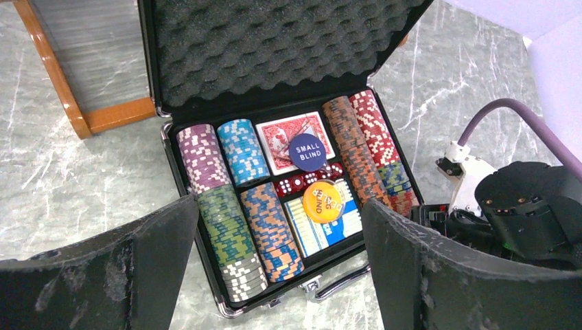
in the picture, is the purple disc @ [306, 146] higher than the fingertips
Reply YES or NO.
YES.
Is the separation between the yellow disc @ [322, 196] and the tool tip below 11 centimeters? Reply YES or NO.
NO
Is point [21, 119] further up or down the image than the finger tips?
Point [21, 119] is further up in the image.
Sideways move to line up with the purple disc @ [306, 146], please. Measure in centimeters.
2.4 centimeters to the right or so.
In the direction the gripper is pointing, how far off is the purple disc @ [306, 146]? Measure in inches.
The purple disc @ [306, 146]: 6.5 inches.
